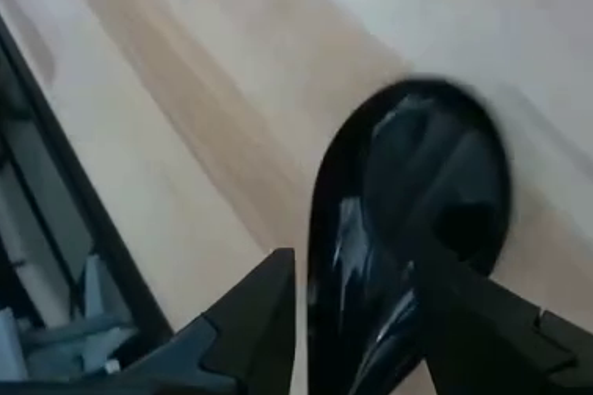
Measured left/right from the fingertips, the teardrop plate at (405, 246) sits 1 centimeter to the right.
